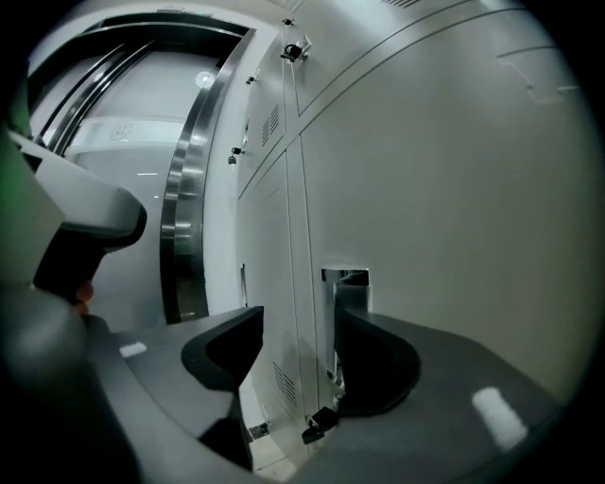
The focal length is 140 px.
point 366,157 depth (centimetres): 8.0
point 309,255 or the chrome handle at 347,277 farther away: point 309,255
